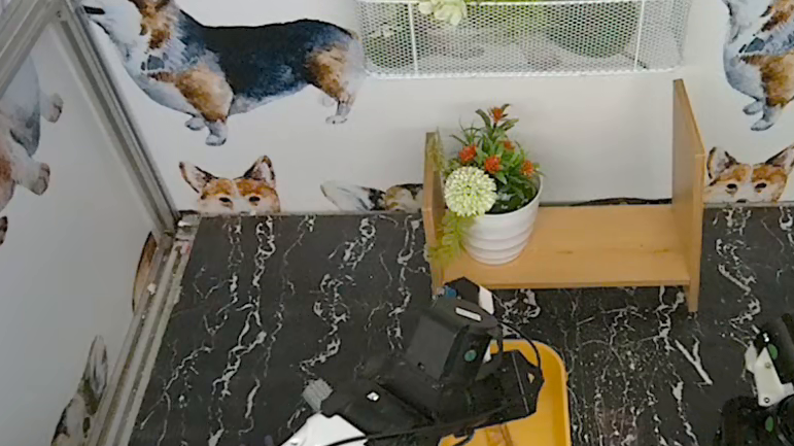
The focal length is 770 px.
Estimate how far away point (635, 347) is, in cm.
107.8
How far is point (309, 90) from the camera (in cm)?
110.0
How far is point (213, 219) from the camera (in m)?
1.26
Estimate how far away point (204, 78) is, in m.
1.08
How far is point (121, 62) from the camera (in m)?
1.05
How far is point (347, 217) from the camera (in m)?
1.25
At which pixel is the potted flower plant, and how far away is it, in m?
(490, 187), 0.954 m
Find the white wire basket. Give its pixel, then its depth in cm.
(426, 8), 84.8 cm
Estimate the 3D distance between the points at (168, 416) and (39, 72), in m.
0.46
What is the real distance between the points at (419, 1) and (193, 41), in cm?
37.9
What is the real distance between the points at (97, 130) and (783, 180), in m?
1.04
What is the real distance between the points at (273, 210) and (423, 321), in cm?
72.5
